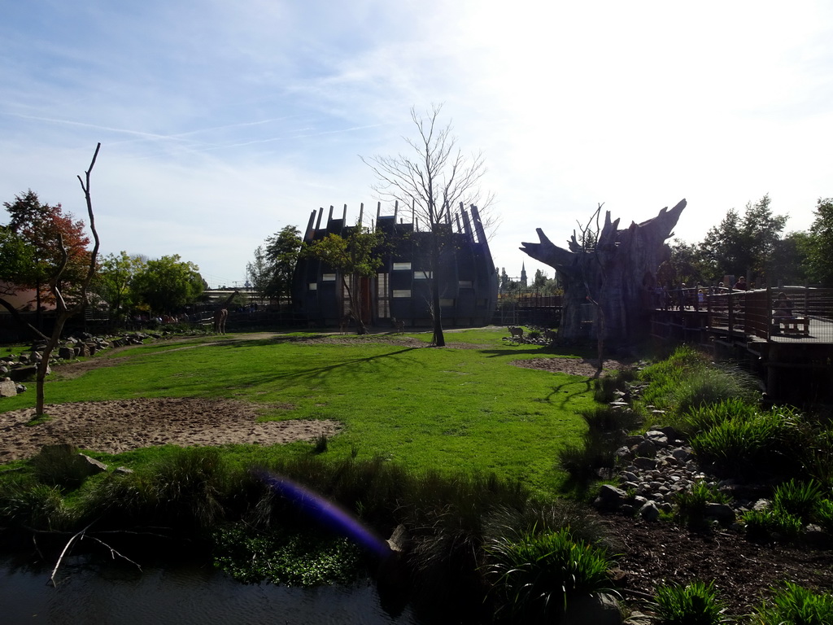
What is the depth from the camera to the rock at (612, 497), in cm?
671.1
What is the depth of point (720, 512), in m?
6.203
